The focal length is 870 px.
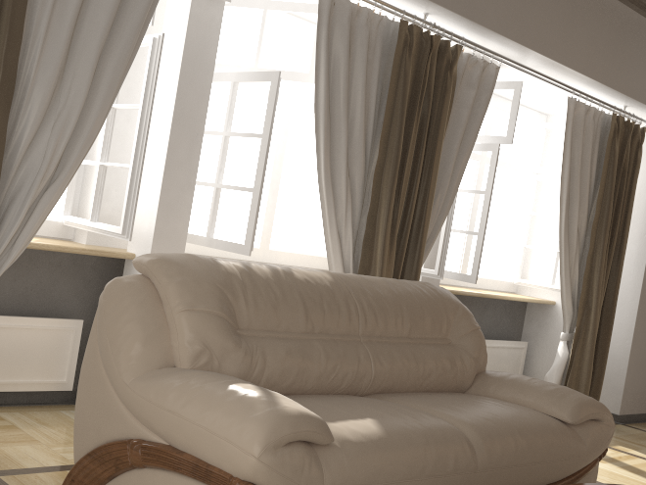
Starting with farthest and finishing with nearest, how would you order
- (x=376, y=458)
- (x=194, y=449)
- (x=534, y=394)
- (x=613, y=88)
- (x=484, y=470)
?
1. (x=613, y=88)
2. (x=534, y=394)
3. (x=484, y=470)
4. (x=376, y=458)
5. (x=194, y=449)

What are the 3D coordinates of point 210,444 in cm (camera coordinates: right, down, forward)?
(-32, 57, 244)

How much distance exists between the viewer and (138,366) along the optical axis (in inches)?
110

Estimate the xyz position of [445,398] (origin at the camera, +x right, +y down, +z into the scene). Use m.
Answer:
(0.49, 0.63, 3.55)

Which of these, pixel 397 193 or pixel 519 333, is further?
pixel 519 333

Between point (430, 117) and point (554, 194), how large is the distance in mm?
2747

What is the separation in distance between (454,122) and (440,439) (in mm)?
2529

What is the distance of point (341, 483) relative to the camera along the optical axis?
2.54 metres

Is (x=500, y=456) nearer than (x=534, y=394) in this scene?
Yes

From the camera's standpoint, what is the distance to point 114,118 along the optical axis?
3975 mm

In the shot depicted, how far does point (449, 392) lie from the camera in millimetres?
3859

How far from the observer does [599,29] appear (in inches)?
225

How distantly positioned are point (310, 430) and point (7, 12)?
181 cm

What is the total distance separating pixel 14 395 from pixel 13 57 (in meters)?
1.76

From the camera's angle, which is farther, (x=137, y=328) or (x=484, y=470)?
(x=484, y=470)

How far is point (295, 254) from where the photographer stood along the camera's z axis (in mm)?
5438

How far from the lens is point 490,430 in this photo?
3205mm

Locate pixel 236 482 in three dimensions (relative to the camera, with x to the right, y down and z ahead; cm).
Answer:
(-24, 66, 236)

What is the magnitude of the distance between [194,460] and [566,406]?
1.82 m

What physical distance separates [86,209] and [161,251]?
475 mm

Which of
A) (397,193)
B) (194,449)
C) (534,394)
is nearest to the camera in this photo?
(194,449)

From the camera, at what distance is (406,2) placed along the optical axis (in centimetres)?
456

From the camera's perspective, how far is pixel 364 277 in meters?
3.79
